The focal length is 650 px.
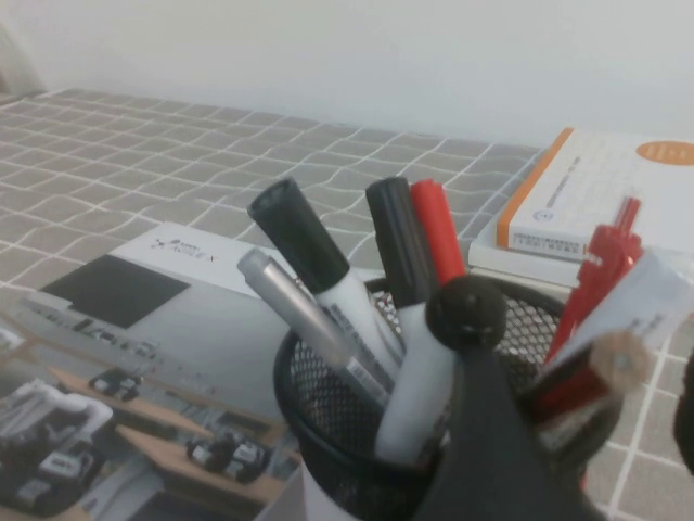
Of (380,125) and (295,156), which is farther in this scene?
(380,125)

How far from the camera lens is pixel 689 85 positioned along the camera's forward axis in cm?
53.9

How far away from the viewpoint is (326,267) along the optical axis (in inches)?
7.36

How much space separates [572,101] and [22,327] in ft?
1.594

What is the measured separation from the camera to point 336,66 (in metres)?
0.707

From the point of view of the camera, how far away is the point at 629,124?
0.579 m

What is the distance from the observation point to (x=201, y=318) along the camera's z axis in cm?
35.2

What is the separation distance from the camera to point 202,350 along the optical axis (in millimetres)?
327

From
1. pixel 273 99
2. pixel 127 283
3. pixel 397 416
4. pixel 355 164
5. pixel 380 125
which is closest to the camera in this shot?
pixel 397 416

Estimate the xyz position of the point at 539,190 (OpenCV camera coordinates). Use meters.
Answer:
(0.134, -0.052, 0.440)

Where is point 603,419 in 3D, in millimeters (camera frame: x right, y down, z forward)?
(63, 36, 156)

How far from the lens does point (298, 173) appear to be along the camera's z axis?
60.2 cm

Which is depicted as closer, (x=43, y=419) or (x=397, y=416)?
(x=397, y=416)

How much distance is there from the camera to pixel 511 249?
404 millimetres

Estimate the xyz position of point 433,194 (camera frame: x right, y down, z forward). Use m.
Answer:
(0.030, -0.023, 0.204)

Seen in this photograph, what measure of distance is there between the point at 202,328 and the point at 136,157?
0.374 metres

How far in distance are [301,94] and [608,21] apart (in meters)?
0.334

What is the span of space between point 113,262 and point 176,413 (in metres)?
0.157

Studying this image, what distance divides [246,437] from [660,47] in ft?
1.546

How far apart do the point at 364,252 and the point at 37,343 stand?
0.212 metres

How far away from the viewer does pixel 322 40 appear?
70.1 centimetres

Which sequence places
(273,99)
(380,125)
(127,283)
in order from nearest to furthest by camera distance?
(127,283)
(380,125)
(273,99)

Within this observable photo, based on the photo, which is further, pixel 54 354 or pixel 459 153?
pixel 459 153
